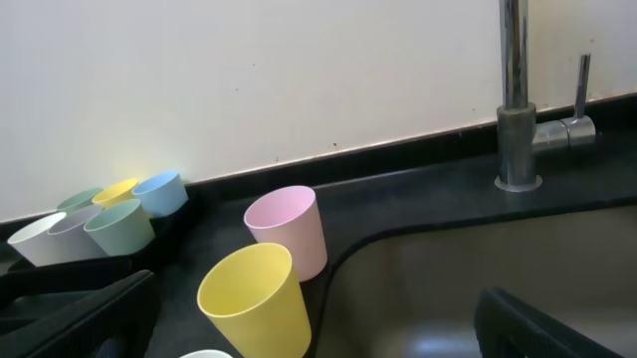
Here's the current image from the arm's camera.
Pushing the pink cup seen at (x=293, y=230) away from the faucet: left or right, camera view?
left
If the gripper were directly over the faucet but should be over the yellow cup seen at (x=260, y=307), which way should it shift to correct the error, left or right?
left
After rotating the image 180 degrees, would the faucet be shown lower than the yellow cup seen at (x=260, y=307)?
yes
